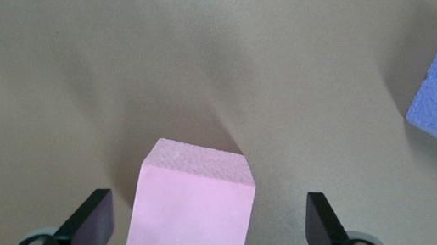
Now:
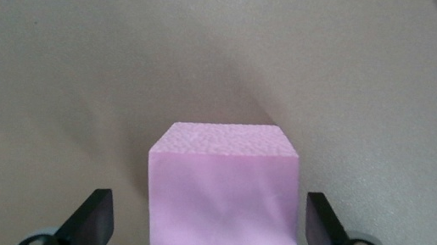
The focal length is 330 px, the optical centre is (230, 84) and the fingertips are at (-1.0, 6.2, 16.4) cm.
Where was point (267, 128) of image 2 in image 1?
[235, 157]
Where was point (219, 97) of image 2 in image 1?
[200, 124]
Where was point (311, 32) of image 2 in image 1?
[284, 85]
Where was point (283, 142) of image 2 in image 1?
[246, 172]
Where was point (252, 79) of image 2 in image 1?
[230, 113]
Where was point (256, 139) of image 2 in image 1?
[225, 166]
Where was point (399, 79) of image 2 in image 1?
[346, 135]
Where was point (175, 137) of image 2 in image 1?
[161, 154]
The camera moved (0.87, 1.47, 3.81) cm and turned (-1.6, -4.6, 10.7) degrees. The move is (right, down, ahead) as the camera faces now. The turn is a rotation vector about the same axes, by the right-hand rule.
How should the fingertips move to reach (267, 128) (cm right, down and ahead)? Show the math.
In image 1: (235, 157)
Lens distortion: small
Without the rotation = (235, 157) rotated by (1.6, 4.6, -10.7) degrees = (274, 143)
Disparity in y = 143 - 128 = 15 px
Pixels from centre = 143 - 84 = 59 px
Depth = (focal length × move down - pixels from centre × move ahead) / disparity = (330 × 1.47 - 59 × 3.81) / 15 = (485.1 - 224.79) / 15 = 260.31 / 15 = 17.4 cm
Right of the camera = (x - centre x) × depth / focal length = (267 - 230) × 17.4 / 330 = 2.0 cm
Down from the camera = (y - centre y) × depth / focal length = (128 - 84) × 17.4 / 330 = 2.3 cm
Offset = (right, down, depth) - fingertips = (2.0, 2.3, 17.4) - (-1.0, 6.2, 16.4) = (3.0, -3.9, 1.0) cm
Would closing now pinch that exact spot? no
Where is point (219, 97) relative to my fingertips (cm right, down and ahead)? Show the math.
In image 1: (200, 124)
Lens distortion: small
Without the rotation = (200, 124) rotated by (1.6, 4.6, -10.7) degrees = (234, 117)
Disparity in y = 117 - 97 = 20 px
Pixels from centre = 117 - 84 = 33 px
Depth = (focal length × move down - pixels from centre × move ahead) / disparity = (330 × 1.47 - 33 × 3.81) / 20 = (485.1 - 125.73) / 20 = 359.37 / 20 = 18.0 cm
Right of the camera = (x - centre x) × depth / focal length = (219 - 230) × 18.0 / 330 = -0.6 cm
Down from the camera = (y - centre y) × depth / focal length = (97 - 84) × 18.0 / 330 = 0.7 cm
Offset = (right, down, depth) - fingertips = (-0.6, 0.7, 18.0) - (-1.0, 6.2, 16.4) = (0.4, -5.5, 1.6) cm
Would closing now pinch that exact spot? no
